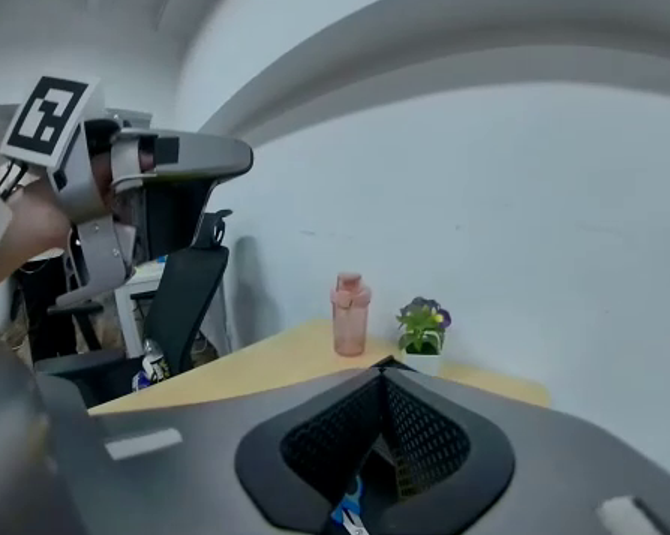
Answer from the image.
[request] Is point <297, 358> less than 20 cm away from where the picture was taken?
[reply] No.
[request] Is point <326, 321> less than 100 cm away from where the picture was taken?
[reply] Yes.
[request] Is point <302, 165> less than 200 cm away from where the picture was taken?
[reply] Yes.
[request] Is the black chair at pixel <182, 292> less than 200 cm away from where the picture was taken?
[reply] Yes.
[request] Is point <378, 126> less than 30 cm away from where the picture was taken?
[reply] No.
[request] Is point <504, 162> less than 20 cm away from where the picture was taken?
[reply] No.
